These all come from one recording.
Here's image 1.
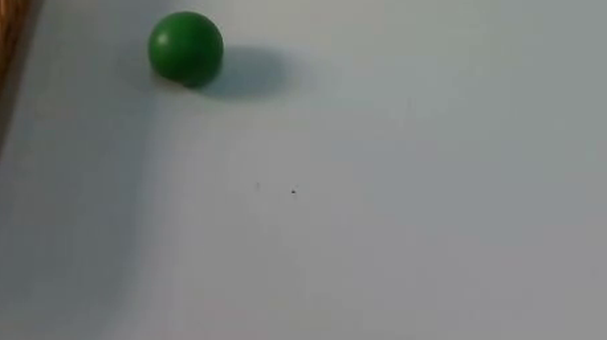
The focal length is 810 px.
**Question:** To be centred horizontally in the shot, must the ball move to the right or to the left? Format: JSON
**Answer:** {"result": "right"}

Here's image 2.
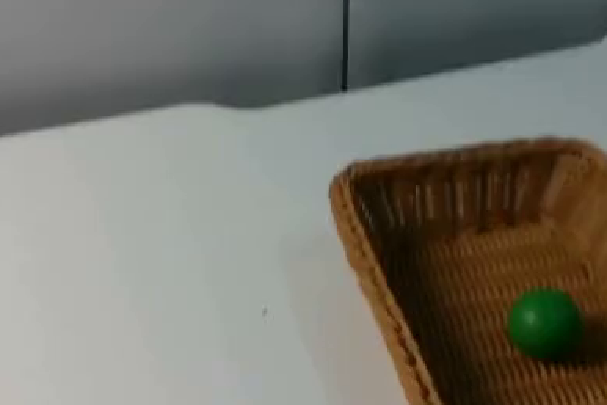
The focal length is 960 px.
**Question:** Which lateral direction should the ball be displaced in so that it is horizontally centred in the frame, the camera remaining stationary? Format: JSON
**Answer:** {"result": "left"}

